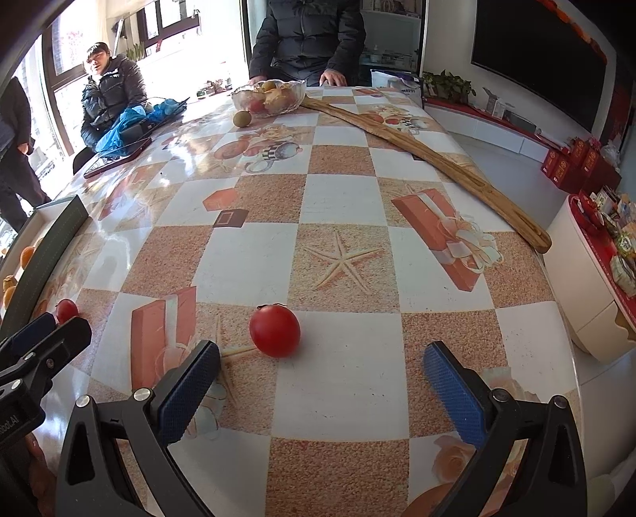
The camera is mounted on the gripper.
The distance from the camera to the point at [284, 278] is 140 mm.
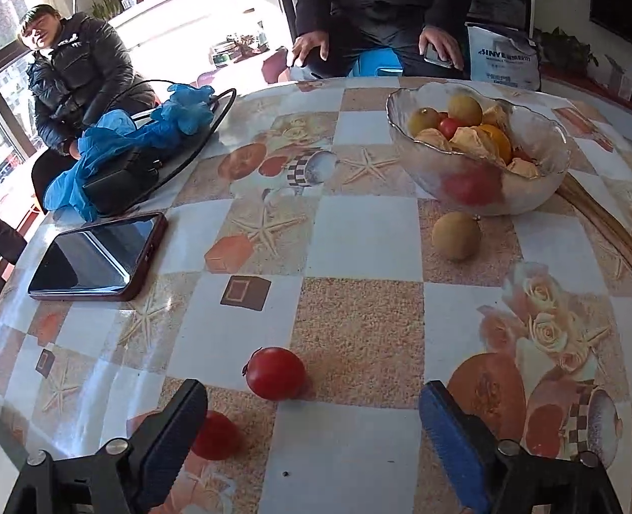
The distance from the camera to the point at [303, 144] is 250 mm.
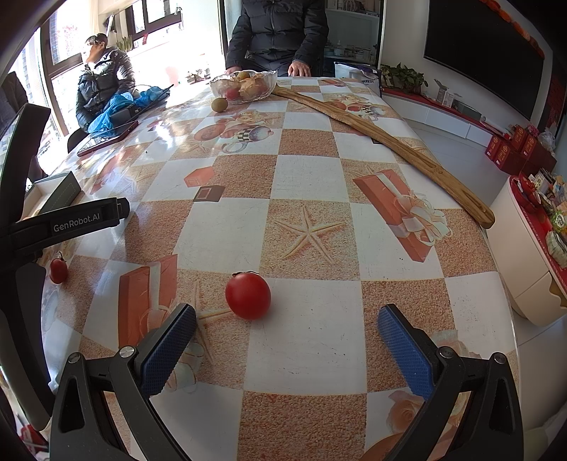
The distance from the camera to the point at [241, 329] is 108 mm.
